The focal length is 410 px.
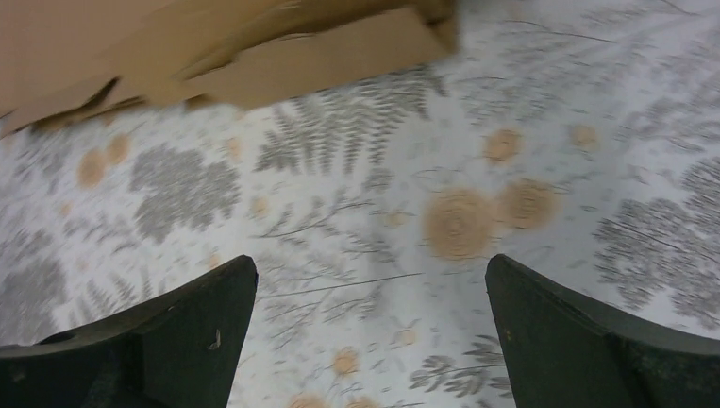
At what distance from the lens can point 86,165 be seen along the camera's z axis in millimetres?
414

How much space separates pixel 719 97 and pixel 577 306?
19.6 centimetres

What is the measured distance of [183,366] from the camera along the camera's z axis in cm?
9.4

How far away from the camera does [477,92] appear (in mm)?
260

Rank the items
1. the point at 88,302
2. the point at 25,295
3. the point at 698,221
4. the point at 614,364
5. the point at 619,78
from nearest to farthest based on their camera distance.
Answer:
the point at 614,364
the point at 698,221
the point at 619,78
the point at 88,302
the point at 25,295

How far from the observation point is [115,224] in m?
0.385

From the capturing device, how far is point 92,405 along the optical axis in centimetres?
6.4

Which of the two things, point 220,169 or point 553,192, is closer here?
point 553,192

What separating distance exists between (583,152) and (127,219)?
1.229 ft

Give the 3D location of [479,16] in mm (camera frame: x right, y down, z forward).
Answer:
(79, -123, 266)

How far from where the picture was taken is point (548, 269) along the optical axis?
228mm

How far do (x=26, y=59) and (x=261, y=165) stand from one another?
0.347 m

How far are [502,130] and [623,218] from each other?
84 millimetres

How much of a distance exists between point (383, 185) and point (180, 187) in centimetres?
18.8

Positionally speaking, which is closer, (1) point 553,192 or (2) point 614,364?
(2) point 614,364

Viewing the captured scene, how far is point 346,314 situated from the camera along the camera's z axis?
27.6 centimetres

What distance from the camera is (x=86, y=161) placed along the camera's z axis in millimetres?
415

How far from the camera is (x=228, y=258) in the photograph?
0.324m

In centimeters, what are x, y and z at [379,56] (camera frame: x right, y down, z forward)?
(1.2, -8.7, 24.3)

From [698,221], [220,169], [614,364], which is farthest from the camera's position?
[220,169]

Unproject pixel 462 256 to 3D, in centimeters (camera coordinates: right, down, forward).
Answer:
(6.4, 3.2, 25.0)

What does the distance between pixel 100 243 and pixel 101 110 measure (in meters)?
0.123

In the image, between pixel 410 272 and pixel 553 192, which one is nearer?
pixel 553 192
